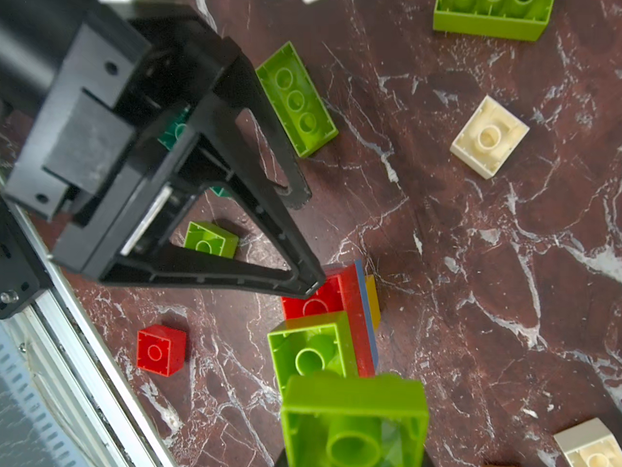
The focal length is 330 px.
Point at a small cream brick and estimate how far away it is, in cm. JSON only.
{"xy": [492, 132], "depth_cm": 19.8}
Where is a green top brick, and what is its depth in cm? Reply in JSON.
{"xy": [290, 90], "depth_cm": 22.8}
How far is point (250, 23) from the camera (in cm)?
23.7
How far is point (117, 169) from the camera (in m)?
0.10
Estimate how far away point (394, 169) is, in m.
0.23
